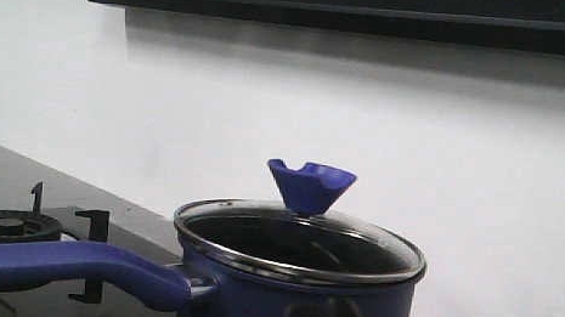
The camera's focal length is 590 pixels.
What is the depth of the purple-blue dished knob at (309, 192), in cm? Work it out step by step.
True span ~ 3.9 cm
Endpoints: (307, 216), (313, 162)
Span in the image = sqrt((313 - 307)**2 + (216 - 162)**2) = 54 px
Distance = focal length * true span / span in the image = 590 * 3.9 / 54 = 42.6 cm
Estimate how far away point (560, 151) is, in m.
0.564
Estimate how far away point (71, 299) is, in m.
0.592
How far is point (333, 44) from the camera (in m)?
0.718
